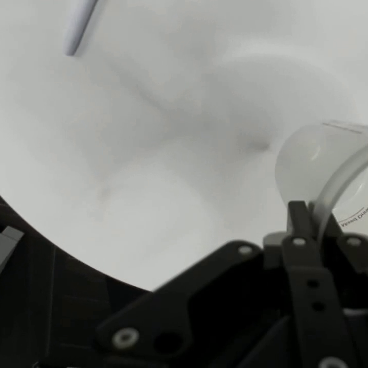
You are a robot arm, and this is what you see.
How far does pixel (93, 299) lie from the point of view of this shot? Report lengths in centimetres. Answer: Around 148.0 centimetres.
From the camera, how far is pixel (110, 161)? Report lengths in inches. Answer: Looks like 16.4 inches.
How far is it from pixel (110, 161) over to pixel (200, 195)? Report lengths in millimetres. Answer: They're about 103 millimetres apart.
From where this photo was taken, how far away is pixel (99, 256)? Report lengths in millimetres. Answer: 470 millimetres or so.
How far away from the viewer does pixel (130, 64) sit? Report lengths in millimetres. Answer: Close to 369 millimetres.
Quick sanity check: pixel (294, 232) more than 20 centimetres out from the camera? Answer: No
